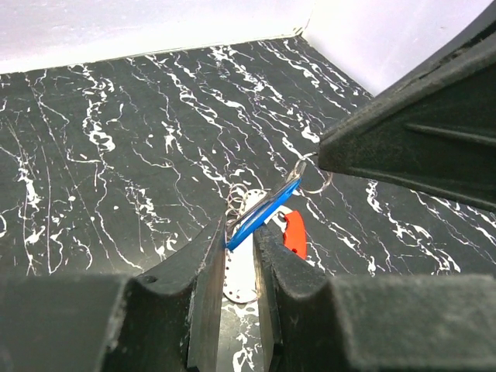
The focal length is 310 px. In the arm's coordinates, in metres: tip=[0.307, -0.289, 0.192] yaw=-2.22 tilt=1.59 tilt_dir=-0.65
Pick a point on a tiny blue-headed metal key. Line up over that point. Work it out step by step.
Tiny blue-headed metal key: at (250, 221)
Going straight down, the gripper lands at: (194, 331)
Offset right in the image: about 0.003 m
Offset up in the image: about -0.005 m (as if seen from straight overhead; perspective puts the point's pixel above the landing spot)
Image right, in the arm's axes = (cos(yaw), sin(yaw)) = (cos(-2.22), sin(-2.22)) = (-0.605, -0.797)
Image up, in the arm's axes = (-sin(yaw), cos(yaw)) = (0.797, -0.605)
Move = offset right * image right + offset up * image up = 0.003 * (-0.605, -0.797) + (-0.005) * (0.797, -0.605) = (-0.006, 0.001) m
New position = tip + move = (0.307, -0.289) + (-0.006, 0.001) = (0.301, -0.288) m
Distance to move = sqrt((-0.006)^2 + 0.001^2) = 0.006 m
Lined up before moving (within 0.02 m)? 0.006 < 0.02, so yes
